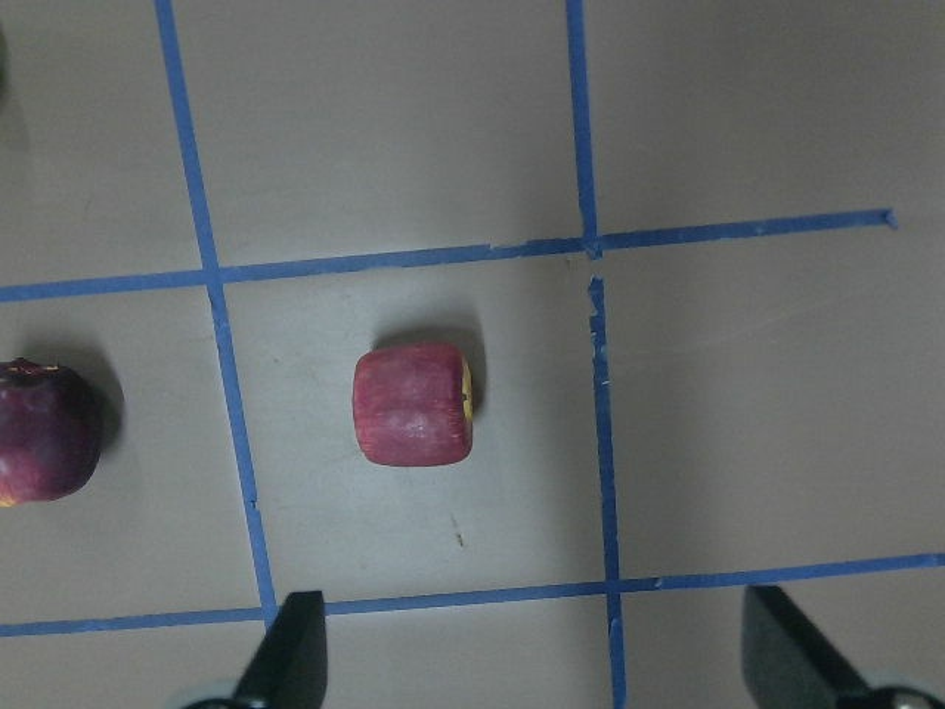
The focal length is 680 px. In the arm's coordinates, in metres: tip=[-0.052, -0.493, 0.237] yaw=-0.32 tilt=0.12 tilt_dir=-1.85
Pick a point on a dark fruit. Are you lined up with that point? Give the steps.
Dark fruit: pixel (50, 412)
Spot straight below the gripper: (495, 342)
Offset right in the image ≈ -0.267 m
Offset up in the image ≈ -0.026 m
Image right, in the arm's axes = (cos(yaw), sin(yaw)) = (cos(-0.32), sin(-0.32)) = (0.949, -0.315)
Image up, in the arm's axes = (-sin(yaw), cos(yaw)) = (0.315, 0.949)
Move = offset right × image right + offset up × image up = -0.267 × (0.949, -0.315) + (-0.026) × (0.315, 0.949) = (-0.262, 0.059) m
Target = tip + move = (-0.052, -0.493) + (-0.262, 0.059) = (-0.314, -0.434) m
Length of the move = √((-0.262)² + 0.059²) = 0.269 m
Lined up (within 0.02 m)? 0.269 ≥ 0.02, so no
